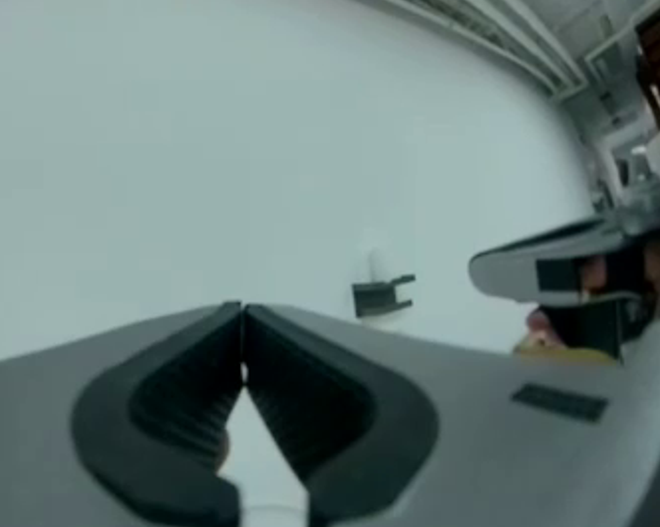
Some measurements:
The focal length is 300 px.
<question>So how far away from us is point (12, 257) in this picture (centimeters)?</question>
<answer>Its depth is about 40.1 cm.</answer>
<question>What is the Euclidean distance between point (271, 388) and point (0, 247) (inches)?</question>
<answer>26.9 in or so.</answer>
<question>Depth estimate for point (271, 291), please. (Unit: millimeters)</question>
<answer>Approximately 752 mm.</answer>
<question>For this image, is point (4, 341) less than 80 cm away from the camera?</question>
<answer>Yes</answer>
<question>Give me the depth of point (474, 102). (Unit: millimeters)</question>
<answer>Around 1659 mm.</answer>
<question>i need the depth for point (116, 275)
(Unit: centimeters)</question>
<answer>Around 53.6 cm.</answer>
